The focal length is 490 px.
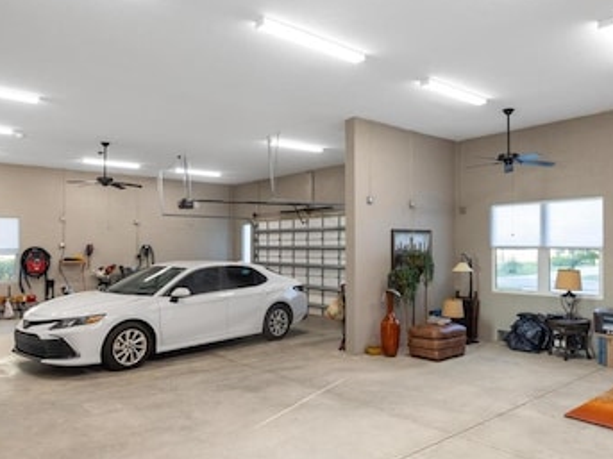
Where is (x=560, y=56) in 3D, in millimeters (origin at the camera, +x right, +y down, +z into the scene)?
(2485, -1677, 4679)

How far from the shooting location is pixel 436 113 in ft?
22.0

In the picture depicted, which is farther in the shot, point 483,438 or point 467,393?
point 467,393

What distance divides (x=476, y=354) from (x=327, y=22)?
15.7 feet

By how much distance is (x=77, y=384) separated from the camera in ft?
17.3

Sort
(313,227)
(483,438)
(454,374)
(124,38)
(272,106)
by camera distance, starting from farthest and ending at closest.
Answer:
(313,227), (272,106), (454,374), (124,38), (483,438)

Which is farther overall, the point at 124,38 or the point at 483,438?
the point at 124,38

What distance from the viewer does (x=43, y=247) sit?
10.9 meters

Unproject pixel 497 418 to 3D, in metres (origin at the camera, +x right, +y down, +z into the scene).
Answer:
(1.66, 1.64, 4.00)

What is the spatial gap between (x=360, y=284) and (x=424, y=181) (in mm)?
2215

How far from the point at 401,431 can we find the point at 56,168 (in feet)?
33.1

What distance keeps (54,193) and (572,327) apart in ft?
34.4

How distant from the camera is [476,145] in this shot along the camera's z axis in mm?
8068

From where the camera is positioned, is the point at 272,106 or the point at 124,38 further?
the point at 272,106

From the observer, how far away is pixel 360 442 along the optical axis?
3567mm

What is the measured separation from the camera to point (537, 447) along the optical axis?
3381 millimetres

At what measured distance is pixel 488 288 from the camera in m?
7.64

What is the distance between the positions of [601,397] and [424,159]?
174 inches

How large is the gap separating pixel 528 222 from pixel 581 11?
160 inches

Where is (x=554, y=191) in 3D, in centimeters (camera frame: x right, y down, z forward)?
(366, -54, 694)

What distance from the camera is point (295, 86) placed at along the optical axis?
5704 millimetres

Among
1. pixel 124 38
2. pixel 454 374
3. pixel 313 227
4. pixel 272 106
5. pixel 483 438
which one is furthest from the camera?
pixel 313 227

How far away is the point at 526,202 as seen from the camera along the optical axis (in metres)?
7.28
